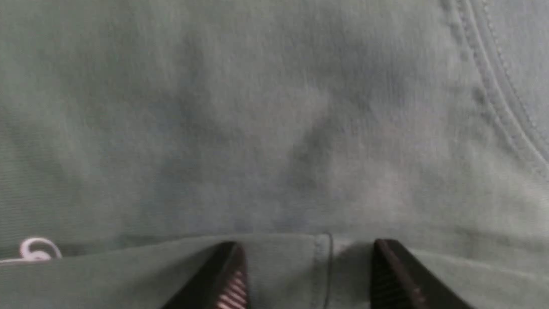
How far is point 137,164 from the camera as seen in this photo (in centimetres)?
11.3

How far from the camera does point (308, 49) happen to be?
0.369 ft

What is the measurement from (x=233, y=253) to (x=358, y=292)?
0.137 feet

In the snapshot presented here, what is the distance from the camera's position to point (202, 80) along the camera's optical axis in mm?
112

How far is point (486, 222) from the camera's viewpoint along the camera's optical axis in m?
0.125

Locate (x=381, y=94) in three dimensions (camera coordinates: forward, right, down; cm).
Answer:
(11.6, 2.8, -1.5)

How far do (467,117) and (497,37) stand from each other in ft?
0.071

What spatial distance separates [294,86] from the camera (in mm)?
114

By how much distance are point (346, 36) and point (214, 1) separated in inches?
1.29

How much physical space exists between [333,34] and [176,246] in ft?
0.217

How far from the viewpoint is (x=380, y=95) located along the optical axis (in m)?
0.116

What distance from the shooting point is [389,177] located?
0.397 feet

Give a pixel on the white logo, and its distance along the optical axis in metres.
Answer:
[33, 249], 0.113 metres

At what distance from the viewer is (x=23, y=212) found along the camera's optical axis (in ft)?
0.364

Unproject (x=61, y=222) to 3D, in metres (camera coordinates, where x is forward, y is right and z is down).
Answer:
(0.112, -0.051, 0.016)
